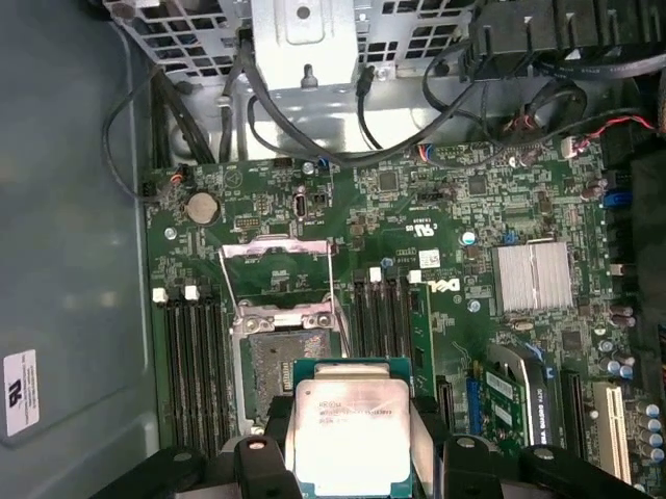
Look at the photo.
At what distance from the camera does the cpu seen at (349, 426) appear? (Unit: centimetres)
Answer: 15.2 cm
In three-dimensional space, how far apart are the case wall seen at (62, 261) and the surface at (208, 50)? (Unit: centimetres)
Answer: 15.1 cm
What depth does the camera see the drive cage seen at (313, 43) at? (Unit: centimetres)
Answer: 19.3 cm
Depth order question: does the silver finned heatsink seen at (533, 274) come after the case wall seen at (62, 261) going away from the camera? (yes/no)
Answer: yes
Who is nearer to the camera, the surface at (162, 424) or the surface at (543, 21)?
Answer: the surface at (543, 21)
Estimate the distance between the camera and the green board seen at (416, 208). (Unit: centimetres)
Answer: 27.1 cm
Quick one: the surface at (231, 159) or the surface at (208, 50), which is farther out from the camera?
Answer: the surface at (231, 159)
Does the camera see the surface at (270, 219) from a shorter distance than the surface at (273, 405)? (yes/no)
Answer: no
